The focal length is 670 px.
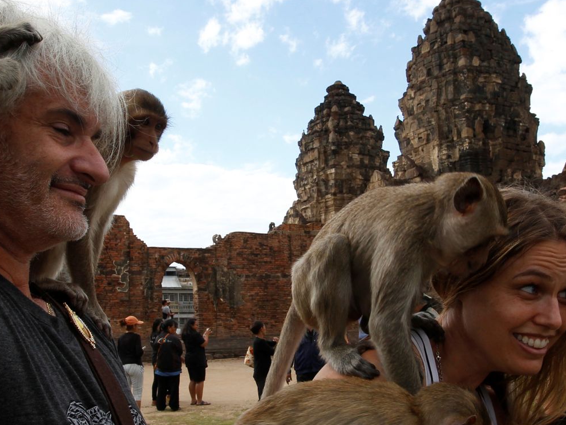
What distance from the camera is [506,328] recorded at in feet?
6.36

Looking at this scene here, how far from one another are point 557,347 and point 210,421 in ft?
27.4

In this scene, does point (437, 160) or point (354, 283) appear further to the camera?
point (437, 160)

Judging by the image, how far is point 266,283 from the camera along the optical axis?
24.9 m

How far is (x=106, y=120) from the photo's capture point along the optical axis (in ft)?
6.10

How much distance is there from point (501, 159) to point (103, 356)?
25655 mm

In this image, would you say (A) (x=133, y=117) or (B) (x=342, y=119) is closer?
(A) (x=133, y=117)

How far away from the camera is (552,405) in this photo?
2050 mm

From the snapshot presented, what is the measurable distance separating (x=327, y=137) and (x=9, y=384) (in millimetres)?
29942

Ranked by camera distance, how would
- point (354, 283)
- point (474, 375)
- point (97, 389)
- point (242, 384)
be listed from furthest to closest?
point (242, 384) > point (354, 283) > point (474, 375) > point (97, 389)

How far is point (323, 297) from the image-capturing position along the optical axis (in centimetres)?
248

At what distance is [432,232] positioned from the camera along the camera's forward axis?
7.93 feet

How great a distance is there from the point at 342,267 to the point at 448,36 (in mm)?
25188

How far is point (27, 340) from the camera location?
1.31 metres

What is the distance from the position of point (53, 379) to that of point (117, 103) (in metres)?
0.91

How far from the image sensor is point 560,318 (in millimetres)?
1959

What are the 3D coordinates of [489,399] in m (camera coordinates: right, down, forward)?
(0.66, 0.60, 2.12)

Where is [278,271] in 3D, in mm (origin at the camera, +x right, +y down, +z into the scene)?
(-157, 2232, 25094)

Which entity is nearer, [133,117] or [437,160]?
[133,117]

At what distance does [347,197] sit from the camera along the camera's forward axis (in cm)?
2918

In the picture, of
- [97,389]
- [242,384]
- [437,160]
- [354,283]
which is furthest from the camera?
[437,160]

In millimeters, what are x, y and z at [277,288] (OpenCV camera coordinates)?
(-199, 2841, 24971)

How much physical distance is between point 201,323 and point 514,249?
22.7 metres
